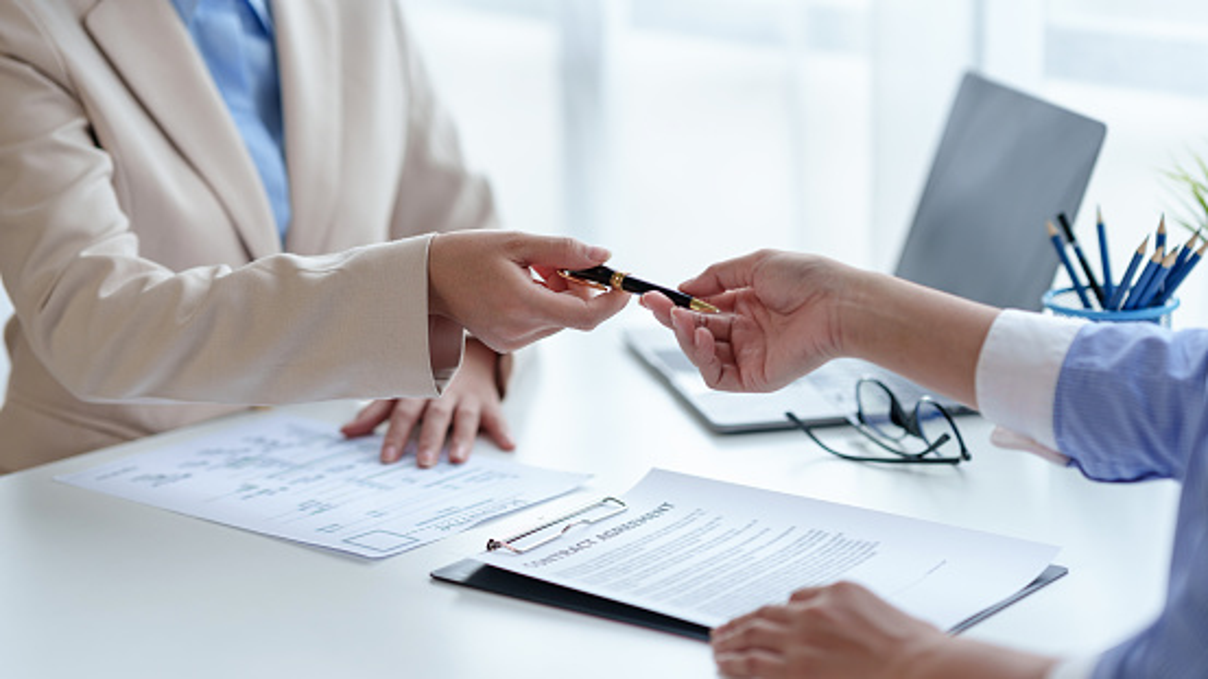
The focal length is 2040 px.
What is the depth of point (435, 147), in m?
1.601
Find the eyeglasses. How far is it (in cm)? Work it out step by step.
Pixel: (898, 429)
Endpoints: (785, 413), (964, 442)
Size in the image = √((964 - 785)² + (442 - 413)²) = 181 px
True size ≈ 12.0 cm
Depth = focal length × true size / size in the image = 2040 × 12.0 / 181 = 135.2 cm
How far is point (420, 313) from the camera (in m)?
1.213
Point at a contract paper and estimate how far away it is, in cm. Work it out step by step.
Pixel: (774, 553)
Endpoints: (477, 557), (1049, 562)
Size in the image = √((1049 - 477)² + (562 - 557)²) = 572 px
True size ≈ 31.5 cm
Depth = focal length × true size / size in the image = 2040 × 31.5 / 572 = 112.3 cm
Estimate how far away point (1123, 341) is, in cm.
108.1
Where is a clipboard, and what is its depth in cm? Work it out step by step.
Pixel: (614, 608)
Endpoints: (431, 573), (1060, 577)
Size in the image = √((1060 - 431)² + (577 - 573)²) = 629 px
True size ≈ 34.3 cm
Depth = focal length × true size / size in the image = 2040 × 34.3 / 629 = 111.2 cm
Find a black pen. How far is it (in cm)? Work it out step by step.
Pixel: (634, 287)
Endpoints: (560, 269), (715, 306)
Size in the image = √((715 - 560)² + (306 - 269)²) = 159 px
True size ≈ 9.4 cm
Depth = focal length × true size / size in the image = 2040 × 9.4 / 159 = 120.6 cm
